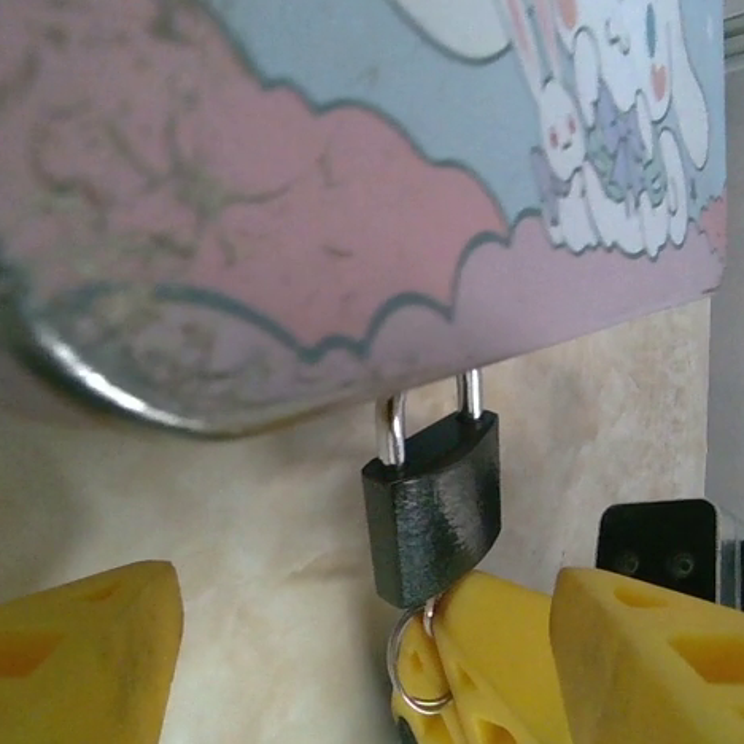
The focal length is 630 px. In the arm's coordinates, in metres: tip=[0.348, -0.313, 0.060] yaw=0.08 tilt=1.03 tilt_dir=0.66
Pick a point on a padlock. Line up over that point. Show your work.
Padlock: pixel (433, 517)
Going straight down, the gripper lands at: (182, 550)
Error right in the picture: about 0.024 m
Error up in the picture: about 0.007 m
Picture right, in the arm's axes = (cos(yaw), sin(yaw)) = (cos(0.08), sin(0.08)) = (0.997, 0.080)
Picture up, in the arm's axes = (-sin(yaw), cos(yaw)) = (-0.080, 0.997)
Move = error right * picture right + error up * picture up = 0.024 * (0.997, 0.080) + 0.007 * (-0.080, 0.997) = (0.023, 0.009) m
New position = tip + move = (0.348, -0.313) + (0.023, 0.009) = (0.371, -0.304) m
Length of the move = sqrt(0.023^2 + 0.009^2) = 0.025 m
Already lined up (within 0.02 m)? 0.025 >= 0.02, so no
